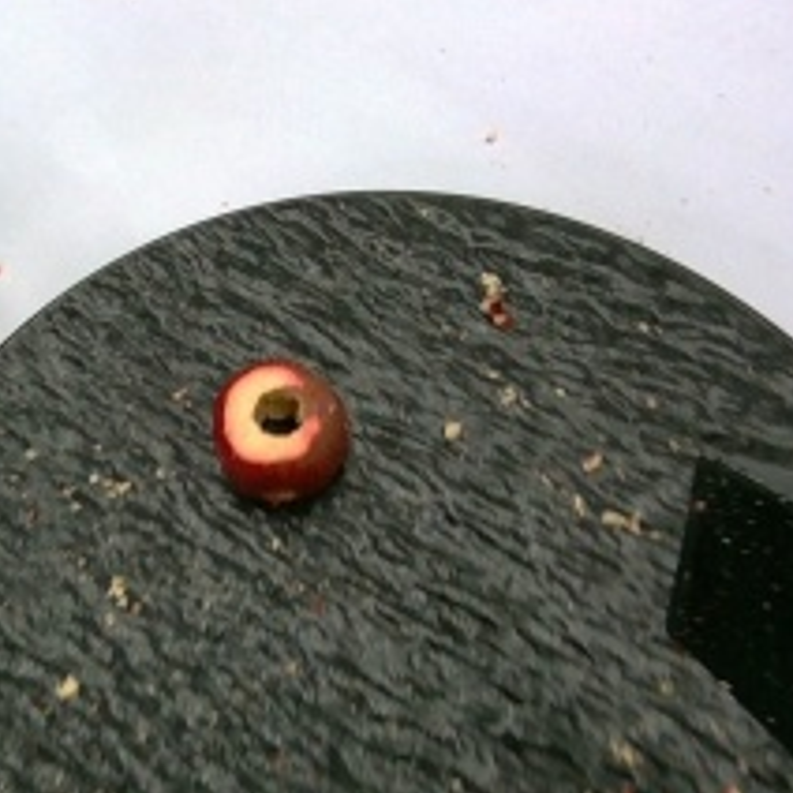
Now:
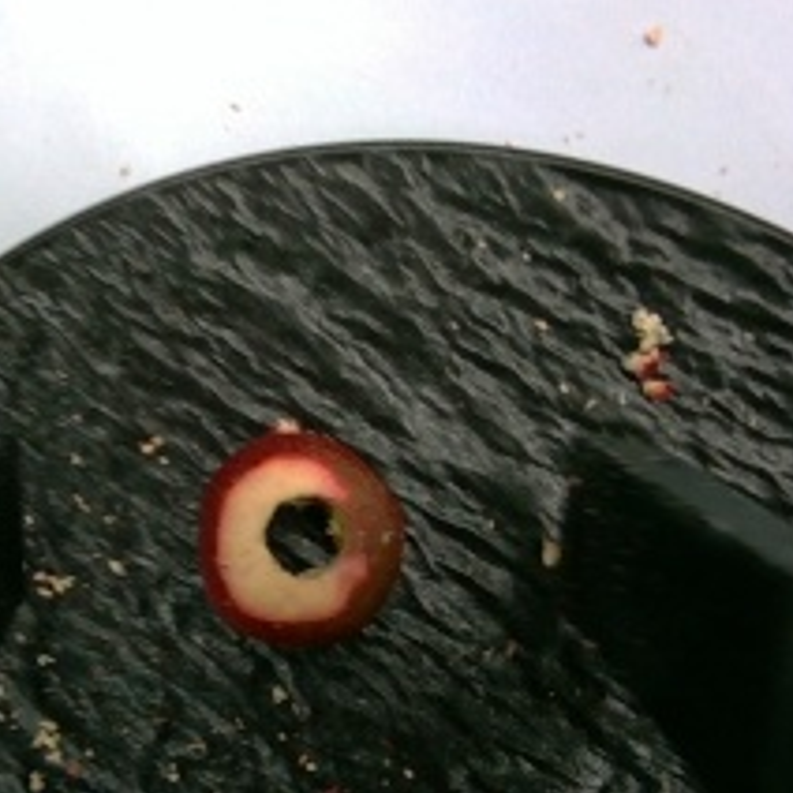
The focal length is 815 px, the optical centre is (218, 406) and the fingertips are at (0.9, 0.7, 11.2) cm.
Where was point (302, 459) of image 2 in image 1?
[274, 368]
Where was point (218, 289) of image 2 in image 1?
[218, 294]
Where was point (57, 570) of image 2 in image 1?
[120, 478]
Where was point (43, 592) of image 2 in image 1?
[109, 495]
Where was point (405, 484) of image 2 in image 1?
[350, 400]
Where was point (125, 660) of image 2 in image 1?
[168, 532]
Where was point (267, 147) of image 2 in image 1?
[243, 207]
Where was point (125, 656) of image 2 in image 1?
[168, 530]
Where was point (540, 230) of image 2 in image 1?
[416, 235]
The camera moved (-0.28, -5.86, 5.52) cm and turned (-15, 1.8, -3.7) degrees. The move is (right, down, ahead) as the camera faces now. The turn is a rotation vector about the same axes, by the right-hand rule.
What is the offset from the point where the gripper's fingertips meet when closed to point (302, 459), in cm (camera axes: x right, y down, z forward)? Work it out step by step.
Match in image 1: (274, 368)
Lens distortion: small
With the camera's turn undone = (274, 368) rotated by (15, -1.8, 3.7) degrees = (260, 150)
Disparity in y = 150 − 459 = -309 px
Pixels from centre = 150 − 406 = -256 px
Depth = (focal length × move down − pixels from centre × move ahead) / disparity = (815 × (-5.86) − (-256) × 5.52) / (-309) = (-4775.9 − (-1413.12)) / (-309) = -3362.78 / (-309) = 10.9 cm
Right of the camera = (x − centre x) × depth / focal length = (302 − 218) × 10.9 / 815 = 1.1 cm
Down from the camera = (y − centre y) × depth / focal length = (459 − 406) × 10.9 / 815 = 0.7 cm
From the fingertips = (right, down, depth) − fingertips = (1.1, 0.7, 10.9) − (0.9, 0.7, 11.2) = (0.2, 0.0, -0.3) cm
If I closed now, would that point be between the fingertips? yes
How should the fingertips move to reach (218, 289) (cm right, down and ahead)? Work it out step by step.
Match in image 1: (218, 294)
Lens distortion: small
With the camera's turn undone = (218, 294) rotated by (15, -1.8, 3.7) degrees = (206, 62)
Disparity in y = 62 − 289 = -227 px
Pixels from centre = 62 − 406 = -344 px
Depth = (focal length × move down − pixels from centre × move ahead) / disparity = (815 × (-5.86) − (-344) × 5.52) / (-227) = (-4775.9 − (-1898.88)) / (-227) = -2877.02 / (-227) = 12.7 cm
Right of the camera = (x − centre x) × depth / focal length = (218 − 218) × 12.7 / 815 = 0.0 cm
Down from the camera = (y − centre y) × depth / focal length = (289 − 406) × 12.7 / 815 = -1.8 cm
From the fingertips = (right, down, depth) − fingertips = (0.0, -1.8, 12.7) − (0.9, 0.7, 11.2) = (-0.9, -2.5, 1.5) cm
If I closed now, would that point be between the fingertips? no
